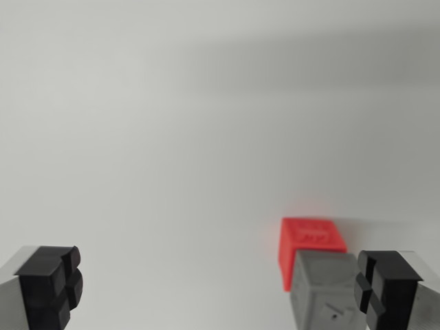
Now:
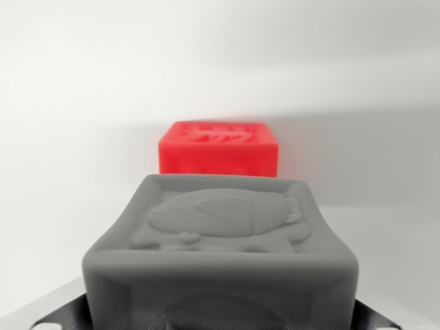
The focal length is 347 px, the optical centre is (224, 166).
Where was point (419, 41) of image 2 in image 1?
[417, 185]
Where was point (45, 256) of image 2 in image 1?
[202, 285]
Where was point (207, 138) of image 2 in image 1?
[308, 239]
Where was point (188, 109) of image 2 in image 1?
[290, 213]
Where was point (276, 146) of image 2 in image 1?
[345, 248]
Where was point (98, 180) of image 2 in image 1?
[237, 247]
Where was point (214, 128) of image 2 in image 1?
[307, 227]
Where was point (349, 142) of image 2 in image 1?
[377, 233]
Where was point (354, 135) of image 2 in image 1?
[380, 229]
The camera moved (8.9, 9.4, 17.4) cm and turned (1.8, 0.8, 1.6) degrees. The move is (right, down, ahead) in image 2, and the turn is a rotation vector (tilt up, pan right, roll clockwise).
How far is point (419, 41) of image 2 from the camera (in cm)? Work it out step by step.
Same point in image 1: (417, 185)
Lens distortion: small
Without the rotation = (417, 185) rotated by (-1.8, -0.8, -1.6) degrees = (412, 190)
Parallax in y = 190 − 41 = 149 px
Pixels from centre = 190 − 166 = 24 px
Depth = (focal length × move down − pixels from centre × move ahead) ÷ parallax = (347 × 9.4 − 24 × 17.4) ÷ 149 = (3261.8 − 417.6) ÷ 149 = 2844.2 ÷ 149 = 19.1 cm
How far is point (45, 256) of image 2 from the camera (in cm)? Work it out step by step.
Same point in image 1: (202, 285)
Lens distortion: small
Without the rotation = (202, 285) rotated by (-1.8, -0.8, -1.6) degrees = (200, 298)
Parallax in x = 200 − 45 = 155 px
Pixels from centre = 200 − 224 = -24 px
Depth = (focal length × move right − pixels from centre × move ahead) ÷ parallax = (347 × 8.9 − (-24) × 17.4) ÷ 155 = (3088.3 − (-417.6)) ÷ 155 = 3505.9 ÷ 155 = 22.6 cm
